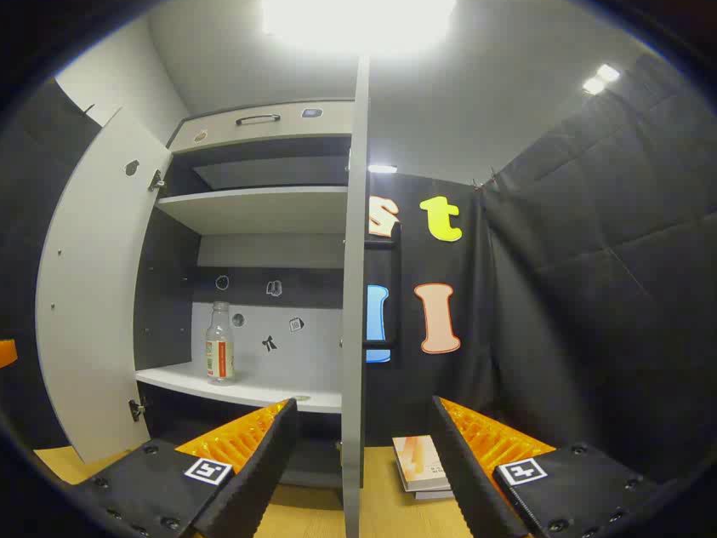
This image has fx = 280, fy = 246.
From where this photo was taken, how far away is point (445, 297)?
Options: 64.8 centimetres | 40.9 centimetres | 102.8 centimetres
102.8 centimetres
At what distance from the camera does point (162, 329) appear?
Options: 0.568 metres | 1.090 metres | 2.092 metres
0.568 metres
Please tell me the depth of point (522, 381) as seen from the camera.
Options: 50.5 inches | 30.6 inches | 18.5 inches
30.6 inches
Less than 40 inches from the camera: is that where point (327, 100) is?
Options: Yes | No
Yes
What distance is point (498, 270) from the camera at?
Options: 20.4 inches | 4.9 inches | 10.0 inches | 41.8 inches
41.8 inches
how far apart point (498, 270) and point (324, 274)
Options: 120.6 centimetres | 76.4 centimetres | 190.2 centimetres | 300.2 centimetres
76.4 centimetres
